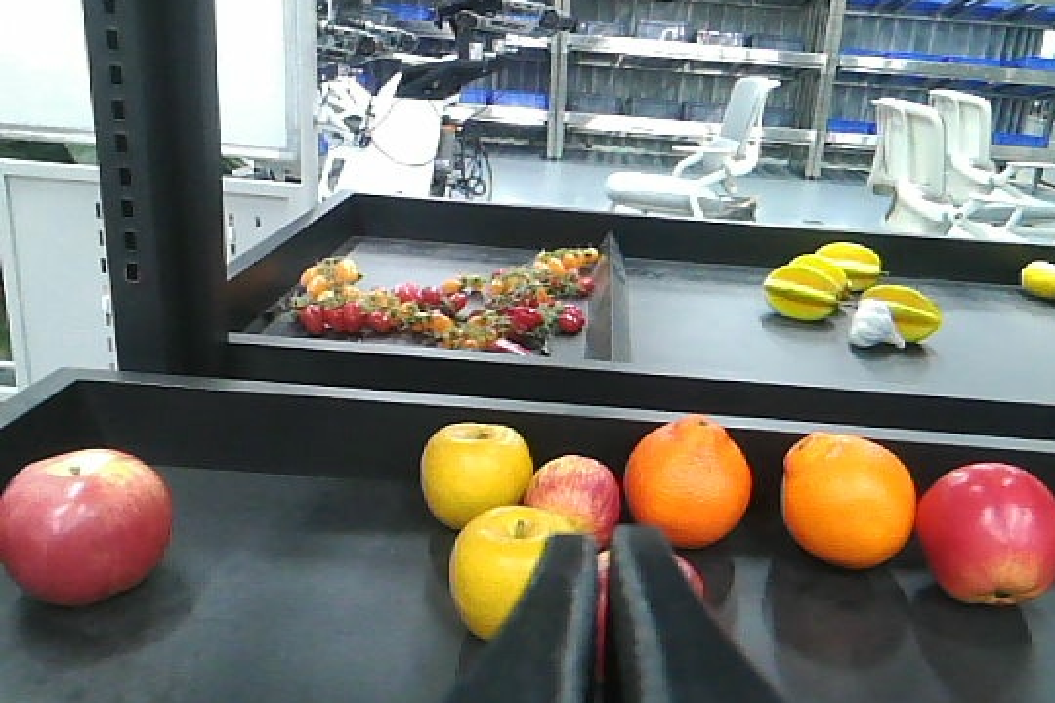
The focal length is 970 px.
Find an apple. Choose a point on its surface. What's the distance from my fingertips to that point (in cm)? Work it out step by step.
Where the fingertips would meet: at (603, 594), depth ≈ 12.0 cm
Apple: at (84, 512), depth ≈ 54.8 cm
Forward = object depth - fingertip depth = 54.8 - 12.0 = 42.8 cm
Right of the fingertips ≈ -28.9 cm
Down from the fingertips ≈ 6.0 cm
Total distance = √(forward² + right² + down²) = √(42.8² + (-28.9)² + 6.0²) = 52.0 cm
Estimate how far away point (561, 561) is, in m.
0.108
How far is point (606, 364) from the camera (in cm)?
85.5
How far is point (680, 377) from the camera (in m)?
0.841
